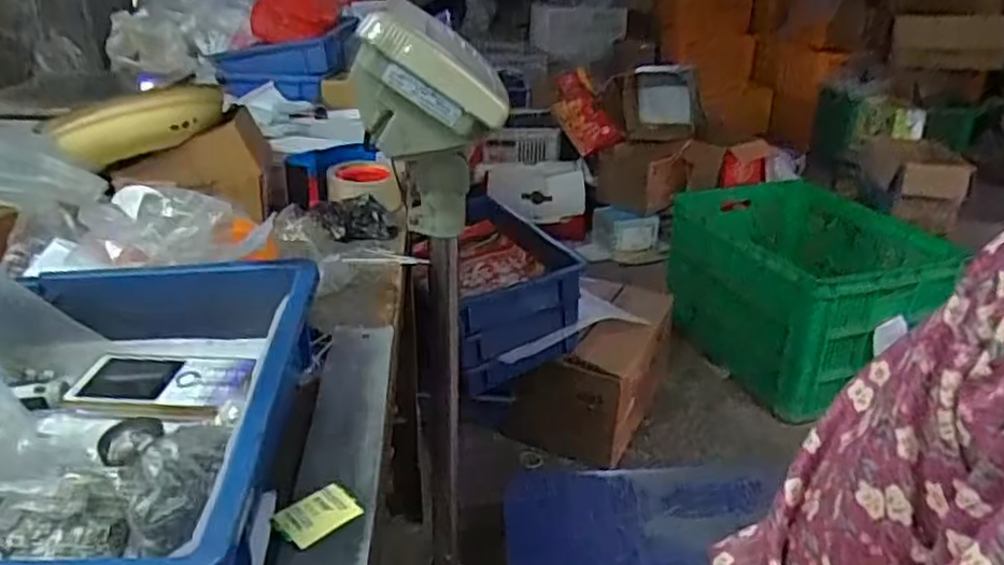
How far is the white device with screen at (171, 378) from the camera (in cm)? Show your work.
Edge pixels: (79, 380), (246, 383)
Actual span: about 12.1 cm
Span in the image = sqrt((246 - 79)^2 + (383 - 380)^2) = 167 px
Focal length: about 720 px
Distance = focal length * actual span / span in the image = 720 * 12.1 / 167 = 52.2 cm
